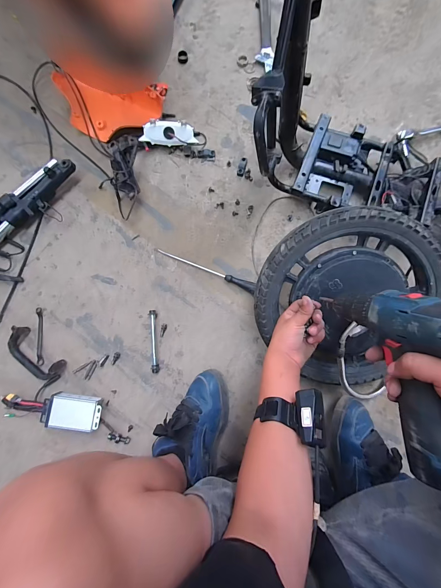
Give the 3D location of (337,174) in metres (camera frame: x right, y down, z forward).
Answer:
(0.299, -0.306, 0.674)

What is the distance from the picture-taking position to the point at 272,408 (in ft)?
1.246

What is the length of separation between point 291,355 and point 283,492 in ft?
0.641

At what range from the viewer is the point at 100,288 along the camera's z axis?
65.5cm

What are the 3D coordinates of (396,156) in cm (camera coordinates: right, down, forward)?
(45.2, -35.3, 67.9)

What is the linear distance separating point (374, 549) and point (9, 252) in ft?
2.955

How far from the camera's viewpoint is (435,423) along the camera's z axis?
266 mm

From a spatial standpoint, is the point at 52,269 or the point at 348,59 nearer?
the point at 52,269

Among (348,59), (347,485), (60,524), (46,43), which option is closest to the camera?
(60,524)

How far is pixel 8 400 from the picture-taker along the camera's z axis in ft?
1.909

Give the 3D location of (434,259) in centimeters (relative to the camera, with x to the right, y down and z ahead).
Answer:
(40.1, -6.6, 49.9)

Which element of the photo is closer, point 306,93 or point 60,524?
point 60,524

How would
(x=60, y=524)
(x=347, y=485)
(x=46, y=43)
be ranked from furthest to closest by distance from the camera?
(x=46, y=43) → (x=347, y=485) → (x=60, y=524)

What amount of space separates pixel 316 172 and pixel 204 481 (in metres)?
0.709

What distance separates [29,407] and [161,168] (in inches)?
26.68

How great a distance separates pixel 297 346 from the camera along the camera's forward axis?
17.77 inches

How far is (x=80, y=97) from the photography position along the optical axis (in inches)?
27.43

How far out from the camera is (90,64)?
2.141 ft

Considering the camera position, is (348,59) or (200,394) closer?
(200,394)

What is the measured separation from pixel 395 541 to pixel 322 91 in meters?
0.978

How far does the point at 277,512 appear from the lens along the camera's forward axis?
0.941 ft

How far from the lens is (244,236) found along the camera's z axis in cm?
69.3

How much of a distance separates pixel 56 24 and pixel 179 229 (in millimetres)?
528
